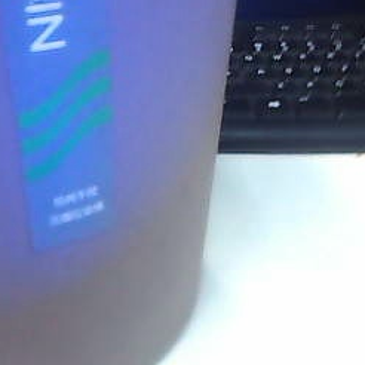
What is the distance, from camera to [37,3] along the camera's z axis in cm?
14.9

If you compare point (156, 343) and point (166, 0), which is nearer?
point (166, 0)

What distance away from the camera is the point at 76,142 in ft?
0.574

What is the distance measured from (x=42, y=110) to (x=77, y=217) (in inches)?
1.43

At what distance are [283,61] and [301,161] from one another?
91 millimetres

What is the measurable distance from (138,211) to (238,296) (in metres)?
0.101

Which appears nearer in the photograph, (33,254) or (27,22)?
(27,22)

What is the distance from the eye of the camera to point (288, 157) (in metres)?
0.395

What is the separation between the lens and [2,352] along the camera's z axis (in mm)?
197

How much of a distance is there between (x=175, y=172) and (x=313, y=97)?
227 mm

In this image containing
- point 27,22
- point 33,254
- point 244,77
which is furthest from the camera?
point 244,77

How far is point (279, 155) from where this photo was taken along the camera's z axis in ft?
1.300

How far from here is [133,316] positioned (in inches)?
8.86

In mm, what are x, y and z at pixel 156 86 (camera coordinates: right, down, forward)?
(-7, -26, 184)

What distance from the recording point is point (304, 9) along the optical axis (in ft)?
2.006

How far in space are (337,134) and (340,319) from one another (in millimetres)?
146

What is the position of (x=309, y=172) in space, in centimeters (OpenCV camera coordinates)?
(7.1, -0.6, 38.0)

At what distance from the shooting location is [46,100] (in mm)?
164

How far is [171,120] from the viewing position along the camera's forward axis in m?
0.196

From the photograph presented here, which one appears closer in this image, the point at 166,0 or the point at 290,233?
the point at 166,0

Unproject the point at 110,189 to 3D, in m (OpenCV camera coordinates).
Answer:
(-0.020, 0.002, 0.190)

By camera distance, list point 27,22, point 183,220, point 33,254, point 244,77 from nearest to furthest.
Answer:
point 27,22 → point 33,254 → point 183,220 → point 244,77

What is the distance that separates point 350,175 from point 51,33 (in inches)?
10.10
